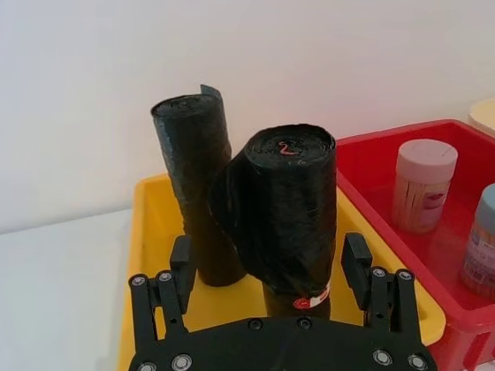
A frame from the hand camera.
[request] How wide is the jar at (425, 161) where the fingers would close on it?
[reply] In reality, the jar at (425, 161) is 4.4 cm wide.
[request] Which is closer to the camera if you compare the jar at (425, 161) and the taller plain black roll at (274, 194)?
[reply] The jar at (425, 161) and the taller plain black roll at (274, 194) differ in depth, and the closer of them is the taller plain black roll.
